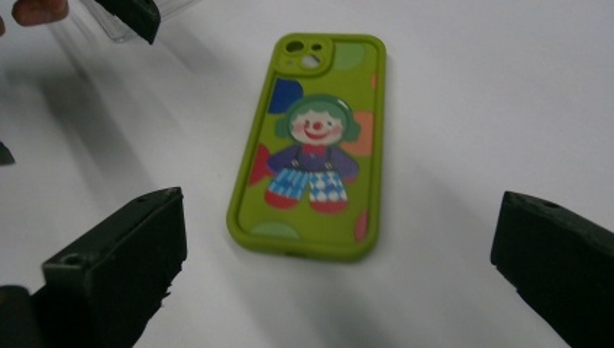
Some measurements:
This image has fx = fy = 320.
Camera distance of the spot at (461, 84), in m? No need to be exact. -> 0.20 meters
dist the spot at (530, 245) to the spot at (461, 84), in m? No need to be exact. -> 0.15 meters
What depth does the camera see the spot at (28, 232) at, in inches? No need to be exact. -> 7 inches
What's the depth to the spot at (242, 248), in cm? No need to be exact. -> 16 centimeters
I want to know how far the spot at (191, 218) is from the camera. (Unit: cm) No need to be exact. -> 17 centimeters
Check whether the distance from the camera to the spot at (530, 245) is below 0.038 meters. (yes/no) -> no
